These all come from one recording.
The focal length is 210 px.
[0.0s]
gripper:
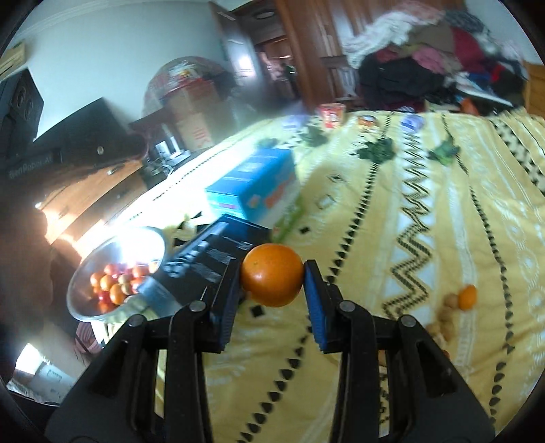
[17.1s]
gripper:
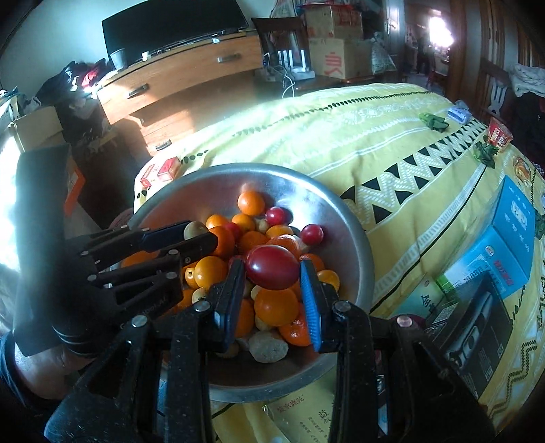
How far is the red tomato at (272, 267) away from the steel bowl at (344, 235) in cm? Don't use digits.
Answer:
Fifteen centimetres.
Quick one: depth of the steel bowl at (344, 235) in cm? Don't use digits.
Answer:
Twenty-three centimetres.
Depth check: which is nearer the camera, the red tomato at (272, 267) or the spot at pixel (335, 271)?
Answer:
The red tomato at (272, 267).
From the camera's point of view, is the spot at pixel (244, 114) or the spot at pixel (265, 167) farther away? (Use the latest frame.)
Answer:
The spot at pixel (244, 114).
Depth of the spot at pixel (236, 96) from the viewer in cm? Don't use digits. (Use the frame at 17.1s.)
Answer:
One hundred five centimetres.
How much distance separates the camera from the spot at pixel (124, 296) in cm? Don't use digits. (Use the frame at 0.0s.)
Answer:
Thirty-one centimetres.
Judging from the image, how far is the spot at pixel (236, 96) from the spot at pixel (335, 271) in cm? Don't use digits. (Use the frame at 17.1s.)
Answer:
One hundred thirteen centimetres.
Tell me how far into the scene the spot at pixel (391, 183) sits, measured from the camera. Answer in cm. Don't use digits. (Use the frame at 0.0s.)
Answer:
Forty-seven centimetres.
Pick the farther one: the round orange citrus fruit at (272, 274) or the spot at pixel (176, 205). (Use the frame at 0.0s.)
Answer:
The spot at pixel (176, 205).
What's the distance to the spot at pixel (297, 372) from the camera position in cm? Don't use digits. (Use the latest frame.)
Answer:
Thirteen centimetres.
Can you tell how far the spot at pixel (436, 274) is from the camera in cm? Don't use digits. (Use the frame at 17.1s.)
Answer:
Twenty-three centimetres.
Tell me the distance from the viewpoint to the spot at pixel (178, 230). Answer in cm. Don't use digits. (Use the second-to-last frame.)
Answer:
Fifty-three centimetres.
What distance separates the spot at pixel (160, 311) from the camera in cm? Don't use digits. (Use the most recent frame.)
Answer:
Ten centimetres.
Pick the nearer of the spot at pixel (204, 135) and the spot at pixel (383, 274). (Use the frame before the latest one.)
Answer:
The spot at pixel (383, 274).
